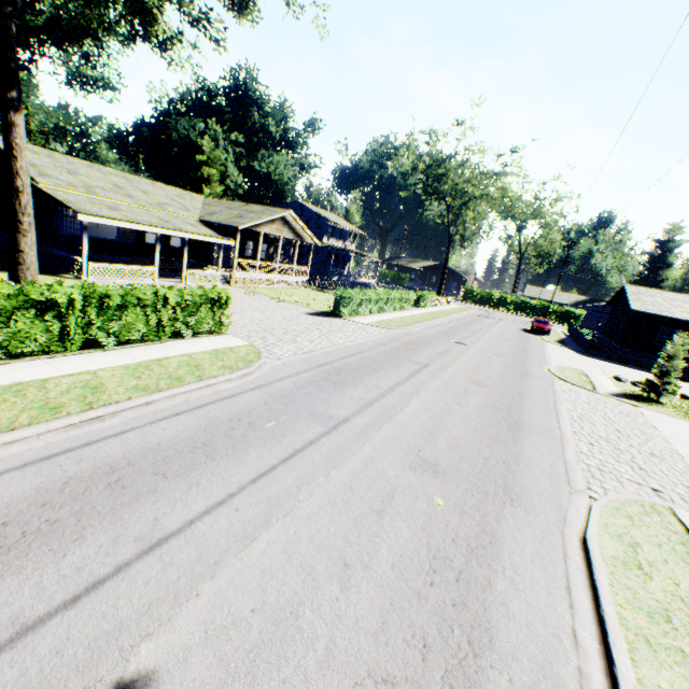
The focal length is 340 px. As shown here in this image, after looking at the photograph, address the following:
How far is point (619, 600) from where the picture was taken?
493 cm

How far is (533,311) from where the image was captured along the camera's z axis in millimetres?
60031

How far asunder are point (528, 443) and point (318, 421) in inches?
236

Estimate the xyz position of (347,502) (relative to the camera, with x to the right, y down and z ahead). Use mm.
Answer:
(46, 2702, 5902)

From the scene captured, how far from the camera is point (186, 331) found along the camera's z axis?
12.9 m

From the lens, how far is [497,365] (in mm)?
18469

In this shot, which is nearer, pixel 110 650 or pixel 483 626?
pixel 110 650

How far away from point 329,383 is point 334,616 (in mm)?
7274

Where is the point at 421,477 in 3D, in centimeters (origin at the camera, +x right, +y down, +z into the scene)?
(158, 272, 706)

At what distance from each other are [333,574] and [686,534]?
730 cm

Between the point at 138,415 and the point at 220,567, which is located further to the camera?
the point at 138,415

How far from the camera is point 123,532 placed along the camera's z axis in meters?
4.50

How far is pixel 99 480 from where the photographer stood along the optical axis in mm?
5277

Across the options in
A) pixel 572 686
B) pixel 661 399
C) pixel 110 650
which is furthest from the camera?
pixel 661 399

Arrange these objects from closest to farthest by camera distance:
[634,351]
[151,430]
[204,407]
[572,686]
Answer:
[572,686]
[151,430]
[204,407]
[634,351]

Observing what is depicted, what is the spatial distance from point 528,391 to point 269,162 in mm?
53478

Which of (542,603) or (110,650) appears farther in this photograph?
(542,603)

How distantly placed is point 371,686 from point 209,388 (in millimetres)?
7207

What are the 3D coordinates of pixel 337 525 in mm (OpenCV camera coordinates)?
(-109, 2814, 5344)

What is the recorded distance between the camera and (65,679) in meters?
3.02

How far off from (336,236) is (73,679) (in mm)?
52579

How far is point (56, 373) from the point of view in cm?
802

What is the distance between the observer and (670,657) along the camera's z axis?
4.24 m
